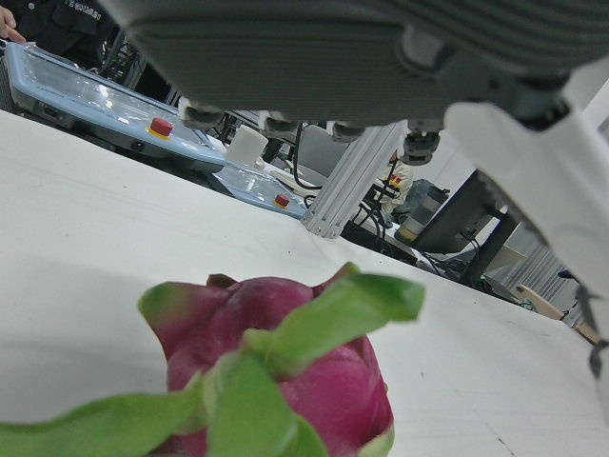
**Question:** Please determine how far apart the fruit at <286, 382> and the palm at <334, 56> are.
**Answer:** 0.101 m

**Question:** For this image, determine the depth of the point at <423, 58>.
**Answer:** 0.079 m

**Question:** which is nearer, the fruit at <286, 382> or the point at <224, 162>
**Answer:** The fruit at <286, 382>

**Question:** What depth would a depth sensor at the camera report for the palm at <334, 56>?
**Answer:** 0.082 m

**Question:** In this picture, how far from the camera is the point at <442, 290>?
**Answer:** 0.863 m

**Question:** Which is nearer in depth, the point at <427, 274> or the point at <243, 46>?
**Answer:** The point at <243, 46>

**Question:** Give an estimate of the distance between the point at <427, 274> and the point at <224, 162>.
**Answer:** 0.488 m

